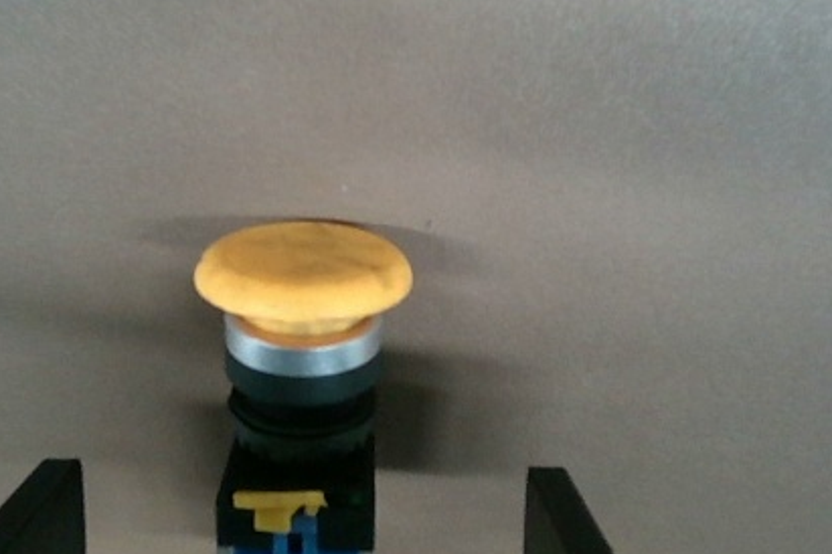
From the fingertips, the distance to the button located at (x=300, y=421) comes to thirty-five millimetres.
